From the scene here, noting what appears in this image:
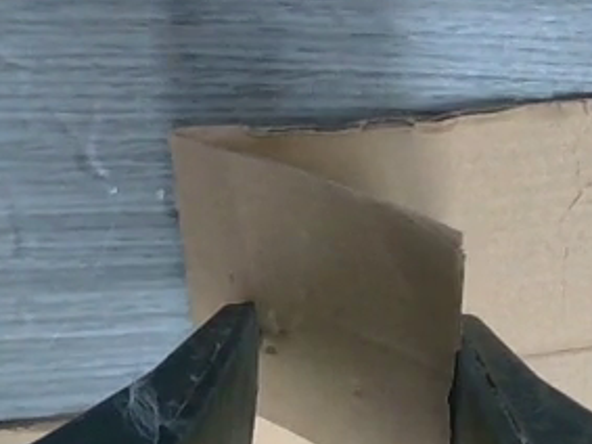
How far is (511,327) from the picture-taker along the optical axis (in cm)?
17.4

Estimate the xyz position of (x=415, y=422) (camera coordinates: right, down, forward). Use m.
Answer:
(0.020, 0.033, 0.134)

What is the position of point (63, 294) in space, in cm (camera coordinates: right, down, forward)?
(-4.3, 1.3, 15.6)

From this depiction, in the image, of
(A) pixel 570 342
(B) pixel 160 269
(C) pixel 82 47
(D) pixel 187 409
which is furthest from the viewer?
(A) pixel 570 342

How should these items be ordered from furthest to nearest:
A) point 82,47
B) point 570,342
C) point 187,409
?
1. point 570,342
2. point 82,47
3. point 187,409

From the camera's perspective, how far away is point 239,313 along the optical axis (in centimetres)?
14.1

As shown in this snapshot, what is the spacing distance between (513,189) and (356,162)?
1.29 inches

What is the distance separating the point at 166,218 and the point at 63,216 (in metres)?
0.018

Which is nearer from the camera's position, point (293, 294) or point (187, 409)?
point (187, 409)

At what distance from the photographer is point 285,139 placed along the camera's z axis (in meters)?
0.147

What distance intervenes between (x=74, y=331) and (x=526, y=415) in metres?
0.097

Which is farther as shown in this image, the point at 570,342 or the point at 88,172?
the point at 570,342

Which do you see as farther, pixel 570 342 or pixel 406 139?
pixel 570 342

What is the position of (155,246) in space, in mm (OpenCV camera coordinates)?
(-26, 4, 154)

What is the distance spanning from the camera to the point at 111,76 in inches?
5.46

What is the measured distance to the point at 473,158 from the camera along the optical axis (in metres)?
0.155

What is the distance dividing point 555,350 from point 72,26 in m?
0.120

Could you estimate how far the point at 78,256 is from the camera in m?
0.153

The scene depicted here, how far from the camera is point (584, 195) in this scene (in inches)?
6.37

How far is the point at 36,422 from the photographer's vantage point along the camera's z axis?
0.169 meters

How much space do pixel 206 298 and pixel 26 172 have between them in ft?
0.128

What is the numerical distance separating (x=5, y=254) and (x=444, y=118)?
0.273ft

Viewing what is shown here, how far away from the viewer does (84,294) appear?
0.515 feet
